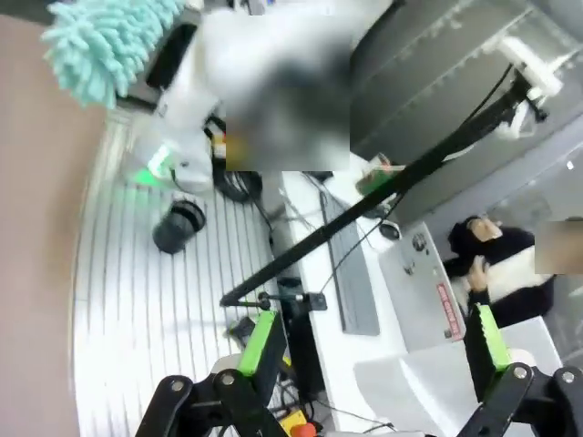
From the look of it, the spot at x=71, y=301 is 37.7 cm from the camera.
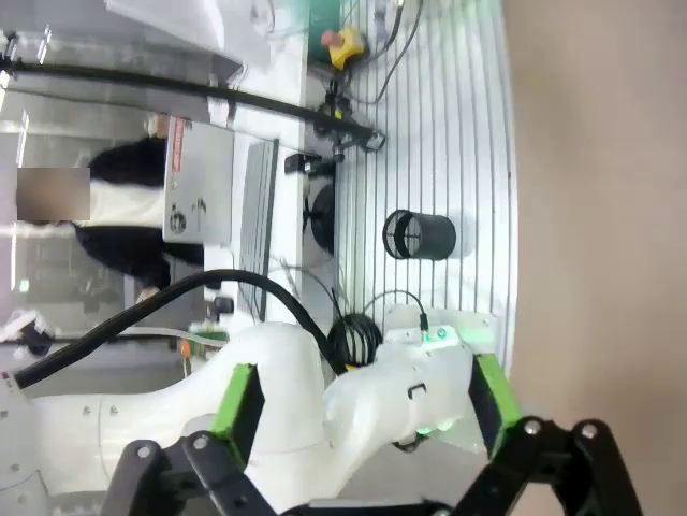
From the look of it, the spot at x=653, y=94 is 26.5 cm from the camera.
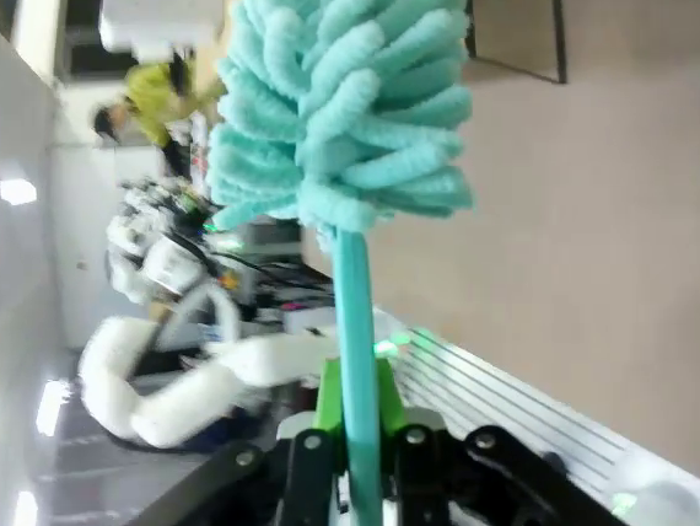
From the look of it, the spot at x=359, y=38 is 9.8 cm from the camera.
